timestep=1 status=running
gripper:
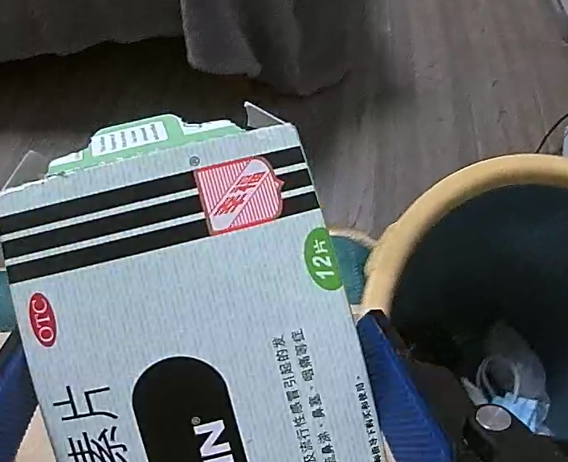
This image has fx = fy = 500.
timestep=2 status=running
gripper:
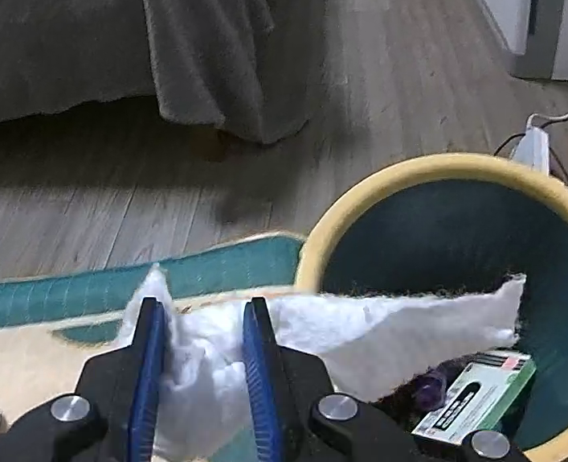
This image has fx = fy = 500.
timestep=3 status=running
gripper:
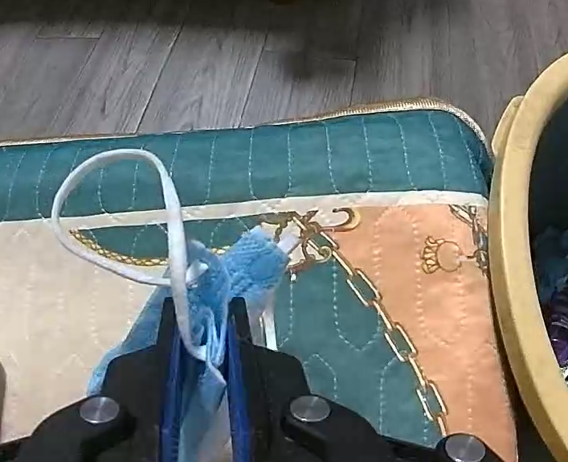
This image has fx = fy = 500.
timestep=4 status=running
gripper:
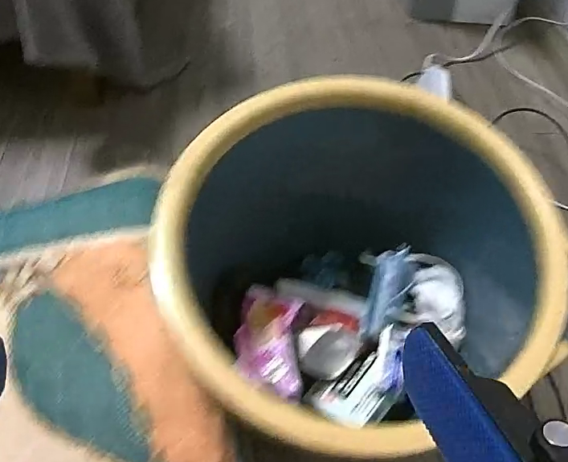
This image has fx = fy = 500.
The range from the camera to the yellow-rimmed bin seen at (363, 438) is 9in.
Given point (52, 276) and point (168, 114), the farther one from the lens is point (168, 114).
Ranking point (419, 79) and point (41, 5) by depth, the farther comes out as point (419, 79).
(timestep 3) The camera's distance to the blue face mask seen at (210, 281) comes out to 5in.
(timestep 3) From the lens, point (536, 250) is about 15in away.
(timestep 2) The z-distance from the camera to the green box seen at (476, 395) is 17in.
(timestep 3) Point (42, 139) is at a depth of 22in.
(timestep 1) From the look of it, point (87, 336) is 4in from the camera.
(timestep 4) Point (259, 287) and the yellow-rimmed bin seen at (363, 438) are 9in apart.
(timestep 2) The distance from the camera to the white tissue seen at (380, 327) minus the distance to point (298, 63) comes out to -33in.
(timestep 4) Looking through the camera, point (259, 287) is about 17in away.
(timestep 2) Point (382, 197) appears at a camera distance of 15in.
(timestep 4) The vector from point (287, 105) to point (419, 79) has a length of 17in.
